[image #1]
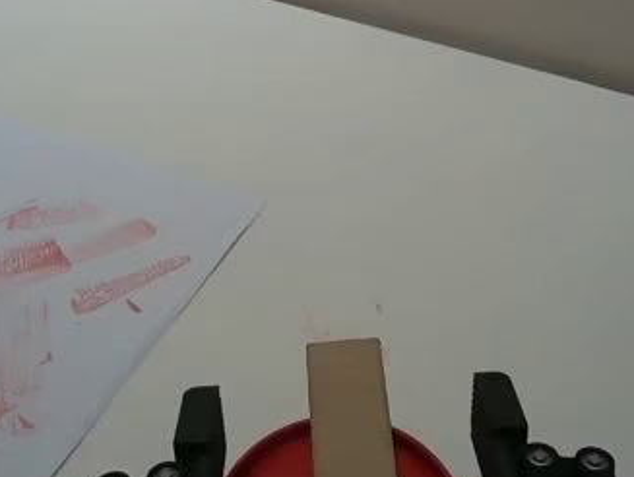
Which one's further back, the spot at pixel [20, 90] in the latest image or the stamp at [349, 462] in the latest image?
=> the spot at pixel [20, 90] in the latest image
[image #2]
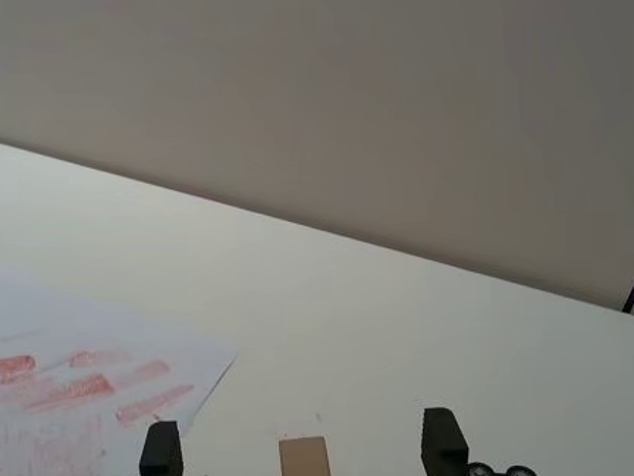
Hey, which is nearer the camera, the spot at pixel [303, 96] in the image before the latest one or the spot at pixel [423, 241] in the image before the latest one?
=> the spot at pixel [423, 241] in the image before the latest one
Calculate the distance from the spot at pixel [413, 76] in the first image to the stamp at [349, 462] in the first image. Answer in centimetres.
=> roughly 24.0 centimetres
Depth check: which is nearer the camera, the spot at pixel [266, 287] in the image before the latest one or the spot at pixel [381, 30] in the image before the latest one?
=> the spot at pixel [266, 287] in the image before the latest one
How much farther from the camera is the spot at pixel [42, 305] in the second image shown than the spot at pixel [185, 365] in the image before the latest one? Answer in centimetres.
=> 10.2 centimetres
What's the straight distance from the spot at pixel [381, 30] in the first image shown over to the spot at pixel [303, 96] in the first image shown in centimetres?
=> roughly 7.4 centimetres
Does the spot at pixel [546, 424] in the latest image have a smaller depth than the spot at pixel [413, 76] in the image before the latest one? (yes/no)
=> yes
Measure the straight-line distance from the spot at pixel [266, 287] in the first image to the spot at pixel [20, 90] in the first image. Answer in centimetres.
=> roughly 16.4 centimetres
